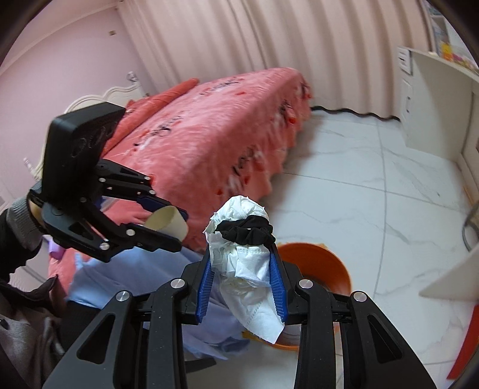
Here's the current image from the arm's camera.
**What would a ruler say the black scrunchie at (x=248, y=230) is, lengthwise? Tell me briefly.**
0.037 meters, roughly.

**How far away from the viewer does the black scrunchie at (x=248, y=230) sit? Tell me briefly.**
About 0.107 meters.

